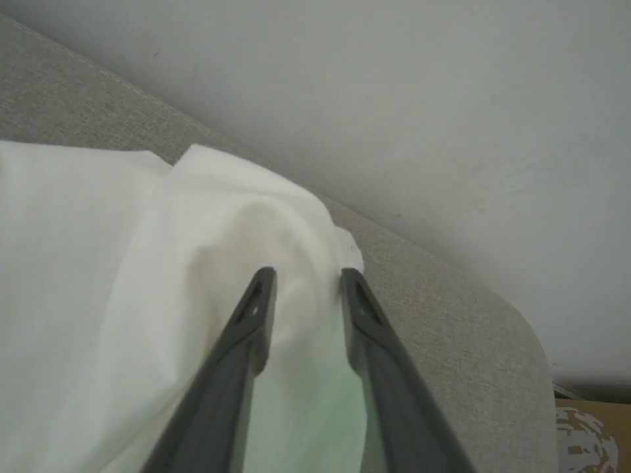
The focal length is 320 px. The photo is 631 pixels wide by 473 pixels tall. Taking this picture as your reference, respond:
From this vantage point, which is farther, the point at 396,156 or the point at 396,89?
the point at 396,156

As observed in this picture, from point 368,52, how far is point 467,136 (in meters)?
0.10

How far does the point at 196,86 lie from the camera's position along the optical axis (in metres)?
0.26

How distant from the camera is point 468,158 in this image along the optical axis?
25.4 cm

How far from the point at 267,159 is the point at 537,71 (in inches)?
8.51

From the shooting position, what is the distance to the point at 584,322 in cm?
43.4

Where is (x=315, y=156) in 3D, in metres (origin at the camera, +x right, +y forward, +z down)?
(-0.001, 0.294, -0.073)

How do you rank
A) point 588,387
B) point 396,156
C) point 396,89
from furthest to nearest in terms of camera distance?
point 588,387
point 396,156
point 396,89

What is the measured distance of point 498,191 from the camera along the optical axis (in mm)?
275

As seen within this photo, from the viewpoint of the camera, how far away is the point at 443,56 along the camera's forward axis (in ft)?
0.63

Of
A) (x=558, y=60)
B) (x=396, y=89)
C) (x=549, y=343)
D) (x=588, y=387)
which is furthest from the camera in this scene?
(x=588, y=387)

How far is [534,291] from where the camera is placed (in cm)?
39.8

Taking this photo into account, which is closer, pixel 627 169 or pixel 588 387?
pixel 627 169

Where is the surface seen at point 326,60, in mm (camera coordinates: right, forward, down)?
(7, 214, -117)

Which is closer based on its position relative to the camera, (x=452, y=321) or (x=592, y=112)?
(x=592, y=112)

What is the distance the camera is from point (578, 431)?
1.870 feet

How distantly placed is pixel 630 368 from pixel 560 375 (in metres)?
0.13

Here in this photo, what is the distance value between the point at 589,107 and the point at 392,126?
121mm

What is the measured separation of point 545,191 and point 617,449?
0.56m

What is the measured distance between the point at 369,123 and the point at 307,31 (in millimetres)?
79

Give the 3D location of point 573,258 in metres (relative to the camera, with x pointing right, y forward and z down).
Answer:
(0.258, 0.325, 0.022)

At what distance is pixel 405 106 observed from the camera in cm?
22.8

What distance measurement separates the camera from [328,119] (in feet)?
0.84
